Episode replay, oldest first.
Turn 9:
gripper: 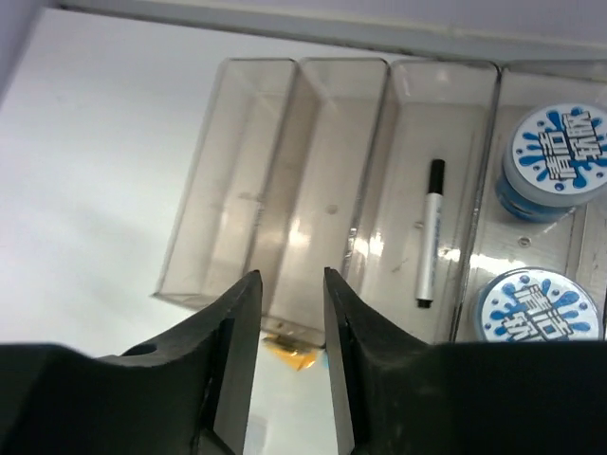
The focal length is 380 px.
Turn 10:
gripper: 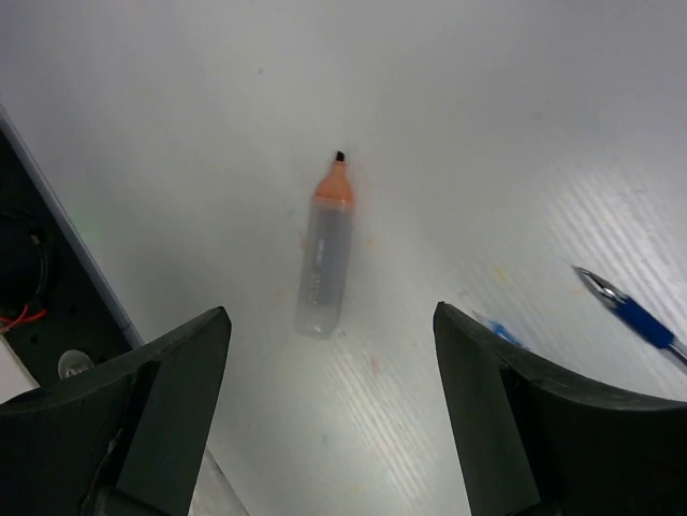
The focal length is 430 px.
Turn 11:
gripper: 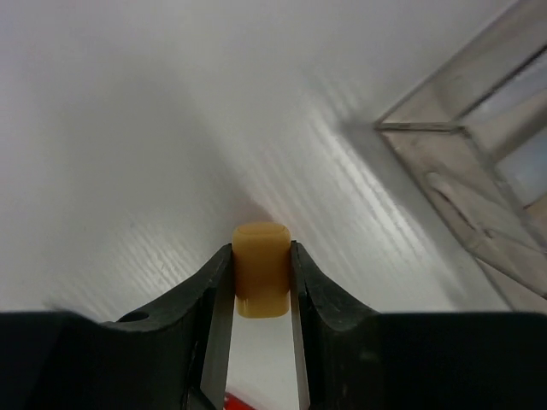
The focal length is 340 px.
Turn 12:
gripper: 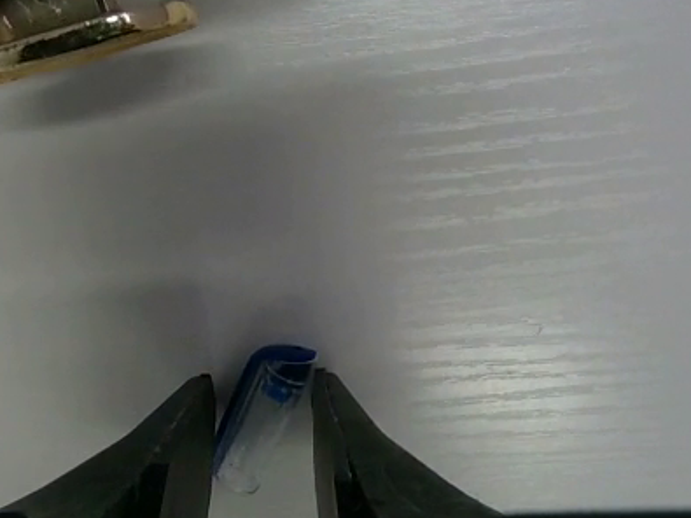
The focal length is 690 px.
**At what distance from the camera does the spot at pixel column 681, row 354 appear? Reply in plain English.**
I'd estimate 15.5 cm.

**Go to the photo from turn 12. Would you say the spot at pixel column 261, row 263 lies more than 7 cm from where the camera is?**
Yes

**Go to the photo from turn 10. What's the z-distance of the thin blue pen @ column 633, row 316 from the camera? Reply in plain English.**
The depth is 20.5 cm.

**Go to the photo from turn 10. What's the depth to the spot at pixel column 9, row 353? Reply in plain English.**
I'd estimate 29.8 cm.

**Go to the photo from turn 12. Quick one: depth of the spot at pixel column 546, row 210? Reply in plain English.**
The camera is 14.5 cm from the spot at pixel column 546, row 210.

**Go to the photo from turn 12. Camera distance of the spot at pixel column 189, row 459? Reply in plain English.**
Around 10.9 cm.

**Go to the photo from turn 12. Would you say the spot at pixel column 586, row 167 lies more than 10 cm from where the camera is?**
Yes

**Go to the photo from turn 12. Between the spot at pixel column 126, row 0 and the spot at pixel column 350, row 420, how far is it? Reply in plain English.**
Roughly 8.8 cm.

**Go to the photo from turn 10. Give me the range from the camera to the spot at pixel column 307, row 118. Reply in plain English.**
23.4 cm from the camera.

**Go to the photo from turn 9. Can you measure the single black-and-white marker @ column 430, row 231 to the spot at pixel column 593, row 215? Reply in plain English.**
Just about 11.5 cm.

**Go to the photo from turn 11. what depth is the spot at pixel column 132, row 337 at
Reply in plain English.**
Close to 4.4 cm.

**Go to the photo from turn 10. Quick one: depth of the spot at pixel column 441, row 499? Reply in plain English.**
23.9 cm.

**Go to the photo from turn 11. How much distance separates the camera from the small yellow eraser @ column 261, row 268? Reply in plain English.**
The depth is 13.5 cm.

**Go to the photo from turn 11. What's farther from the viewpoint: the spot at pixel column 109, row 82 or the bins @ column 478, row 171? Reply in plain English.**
The spot at pixel column 109, row 82 is further.

